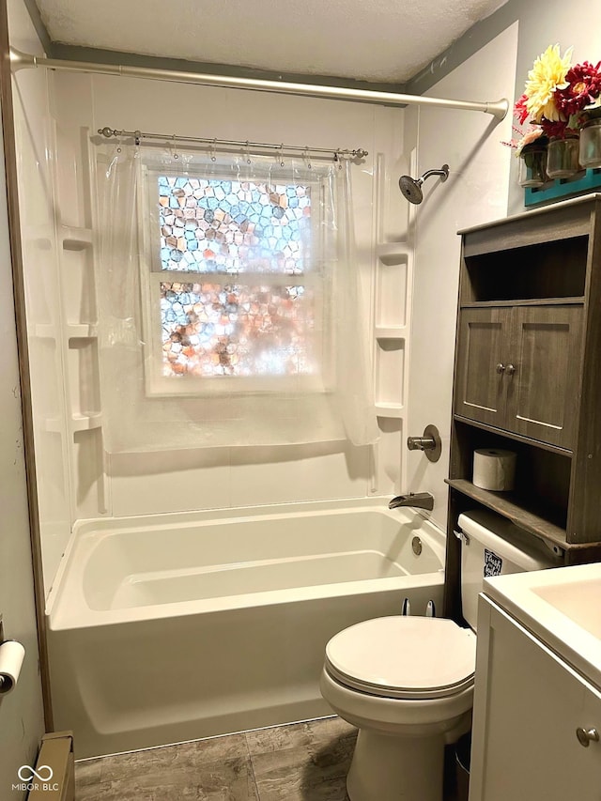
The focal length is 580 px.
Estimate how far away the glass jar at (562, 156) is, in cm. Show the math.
Endpoints: (562, 138), (562, 179)
Actual size ≈ 10.7 cm
Size in the image = 179 − 138 = 41 px
Distance from the camera = focal length × actual size ÷ size in the image = 580 × 10.7 ÷ 41 = 151.4 cm
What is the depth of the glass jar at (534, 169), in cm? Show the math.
Endpoints: (532, 146), (532, 188)
Actual size ≈ 11.9 cm
Size in the image = 188 − 146 = 42 px
Distance from the camera = focal length × actual size ÷ size in the image = 580 × 11.9 ÷ 42 = 164.3 cm
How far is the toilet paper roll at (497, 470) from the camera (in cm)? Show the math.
Endpoints: (472, 470), (515, 470)
Actual size ≈ 13.2 cm
Size in the image = 515 − 472 = 43 px
Distance from the camera = focal length × actual size ÷ size in the image = 580 × 13.2 ÷ 43 = 178.0 cm
